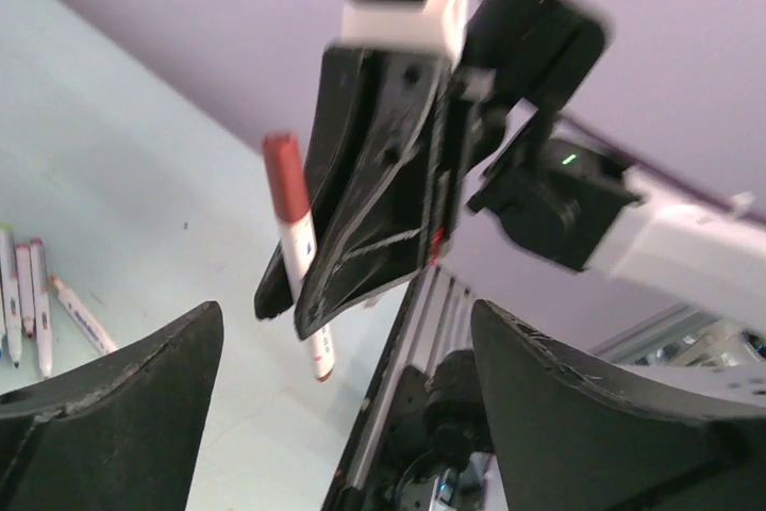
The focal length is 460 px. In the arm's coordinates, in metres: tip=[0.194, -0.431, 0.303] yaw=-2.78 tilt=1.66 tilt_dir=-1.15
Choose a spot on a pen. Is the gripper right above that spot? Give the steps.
Pen: at (5, 236)
Going straight down, the gripper lands: below the picture
Gap right in the picture ≈ -0.180 m
Gap up in the picture ≈ 0.192 m
Picture right, in the arm's axes = (cos(yaw), sin(yaw)) = (cos(-2.78), sin(-2.78)) = (-0.935, -0.354)
Picture up, in the arm's axes = (-sin(yaw), cos(yaw)) = (0.354, -0.935)
Move = gap right * picture right + gap up * picture up = -0.180 * (-0.935, -0.354) + 0.192 * (0.354, -0.935) = (0.236, -0.116) m
New position = tip + move = (0.194, -0.431) + (0.236, -0.116) = (0.430, -0.547) m
Length of the move = sqrt(0.236^2 + (-0.116)^2) = 0.263 m
Lined up (within 0.02 m)? 0.263 >= 0.02, so no
